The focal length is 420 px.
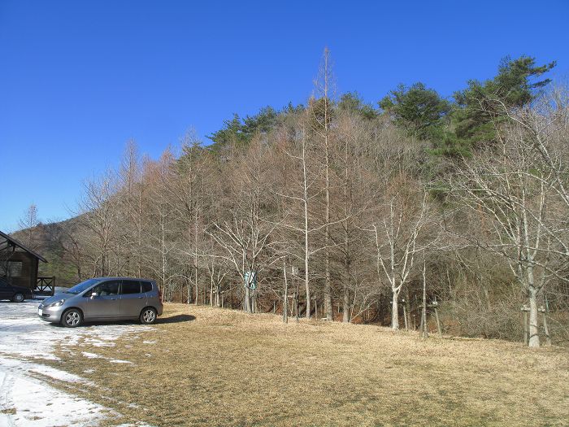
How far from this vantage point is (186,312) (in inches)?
682

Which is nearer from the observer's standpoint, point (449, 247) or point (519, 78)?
point (449, 247)

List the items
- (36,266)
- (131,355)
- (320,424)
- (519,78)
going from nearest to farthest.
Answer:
(320,424) → (131,355) → (519,78) → (36,266)

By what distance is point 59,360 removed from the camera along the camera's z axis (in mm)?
7844

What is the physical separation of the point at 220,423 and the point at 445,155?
913 inches

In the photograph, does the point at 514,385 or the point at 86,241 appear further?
the point at 86,241

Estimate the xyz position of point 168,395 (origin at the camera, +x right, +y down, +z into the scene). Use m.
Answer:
(-1.55, 2.44, 5.68)

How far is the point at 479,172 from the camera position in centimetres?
1228

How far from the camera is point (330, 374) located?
7.20 meters

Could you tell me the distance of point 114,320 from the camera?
13.7 metres

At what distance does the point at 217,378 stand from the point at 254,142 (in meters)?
29.8

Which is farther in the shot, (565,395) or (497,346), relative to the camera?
(497,346)

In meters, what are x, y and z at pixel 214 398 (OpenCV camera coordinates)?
(-0.92, 2.44, 5.58)

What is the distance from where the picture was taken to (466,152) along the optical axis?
72.0ft

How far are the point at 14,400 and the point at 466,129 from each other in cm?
2482

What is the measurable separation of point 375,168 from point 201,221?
12153 millimetres

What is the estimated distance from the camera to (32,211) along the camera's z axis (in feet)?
189

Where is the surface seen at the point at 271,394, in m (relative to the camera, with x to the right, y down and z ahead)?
(-0.17, 2.50, 5.88)

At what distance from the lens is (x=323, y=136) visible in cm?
2216

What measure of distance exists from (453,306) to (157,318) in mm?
14553

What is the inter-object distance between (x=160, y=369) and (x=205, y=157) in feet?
85.6

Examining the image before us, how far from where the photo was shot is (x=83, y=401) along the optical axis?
17.2 feet

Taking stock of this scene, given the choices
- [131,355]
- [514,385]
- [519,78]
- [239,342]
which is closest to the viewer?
[514,385]
